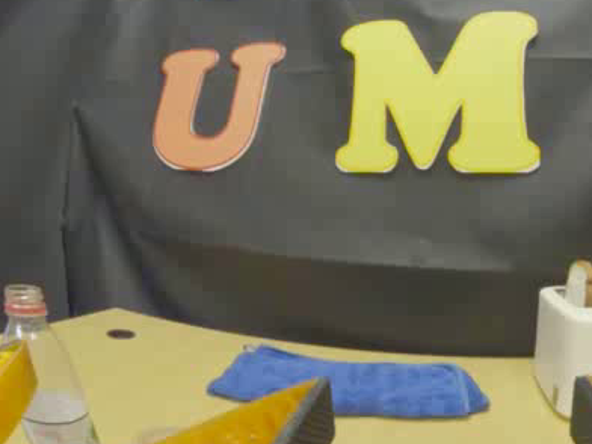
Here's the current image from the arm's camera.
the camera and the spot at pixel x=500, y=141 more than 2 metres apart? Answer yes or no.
no
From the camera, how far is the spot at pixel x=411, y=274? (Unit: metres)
0.750 metres
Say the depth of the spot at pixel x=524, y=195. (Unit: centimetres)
65.8 centimetres
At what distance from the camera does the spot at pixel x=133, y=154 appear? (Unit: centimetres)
102.7 centimetres
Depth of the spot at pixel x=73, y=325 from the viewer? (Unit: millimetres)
857 millimetres
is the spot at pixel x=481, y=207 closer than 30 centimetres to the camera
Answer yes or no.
no
